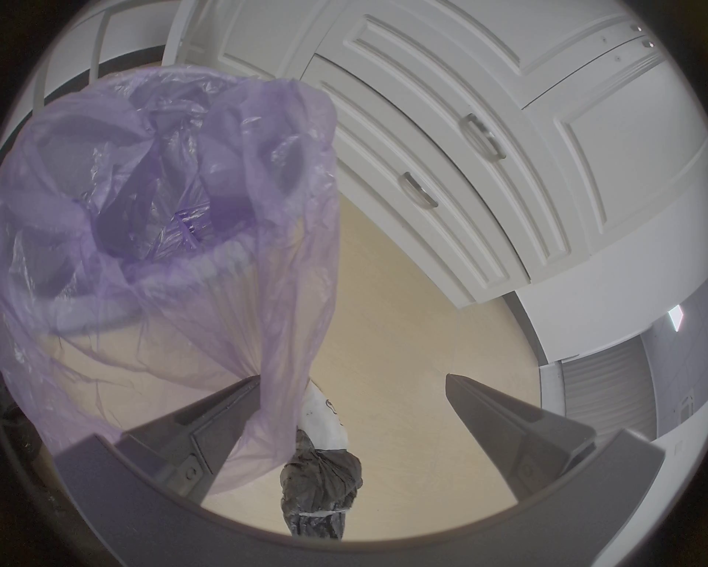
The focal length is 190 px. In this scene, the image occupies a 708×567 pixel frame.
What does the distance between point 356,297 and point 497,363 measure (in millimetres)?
798

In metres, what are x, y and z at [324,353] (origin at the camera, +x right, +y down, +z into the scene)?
(-0.049, 0.115, 0.306)

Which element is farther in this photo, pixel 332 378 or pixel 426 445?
pixel 426 445

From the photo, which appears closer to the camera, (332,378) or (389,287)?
(332,378)

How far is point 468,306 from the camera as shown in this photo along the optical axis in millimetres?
701

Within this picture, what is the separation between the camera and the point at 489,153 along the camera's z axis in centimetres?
28.4

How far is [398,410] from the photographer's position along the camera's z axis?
13.29 inches

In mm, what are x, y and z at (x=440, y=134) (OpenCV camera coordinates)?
(174, -300, 302)

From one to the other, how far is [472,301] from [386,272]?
0.329 metres

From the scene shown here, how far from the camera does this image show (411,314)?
474mm

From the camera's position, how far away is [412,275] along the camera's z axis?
544mm

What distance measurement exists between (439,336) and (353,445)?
0.371 metres

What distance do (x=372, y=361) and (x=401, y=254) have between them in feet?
1.064

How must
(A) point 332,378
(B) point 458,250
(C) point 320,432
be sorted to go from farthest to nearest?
(B) point 458,250 > (A) point 332,378 > (C) point 320,432

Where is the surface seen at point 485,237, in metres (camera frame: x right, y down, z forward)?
(0.326, -0.115, 0.410)

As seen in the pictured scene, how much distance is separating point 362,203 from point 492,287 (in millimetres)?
451

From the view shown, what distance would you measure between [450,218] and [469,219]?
4.6cm

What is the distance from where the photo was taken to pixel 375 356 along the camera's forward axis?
36.2 cm

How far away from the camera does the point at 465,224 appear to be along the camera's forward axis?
41.4 cm

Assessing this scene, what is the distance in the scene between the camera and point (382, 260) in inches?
19.36

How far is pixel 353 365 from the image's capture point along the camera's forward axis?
32.7 cm

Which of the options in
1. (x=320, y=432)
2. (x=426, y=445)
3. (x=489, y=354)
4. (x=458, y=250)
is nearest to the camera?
(x=320, y=432)

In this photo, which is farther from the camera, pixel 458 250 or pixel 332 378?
pixel 458 250
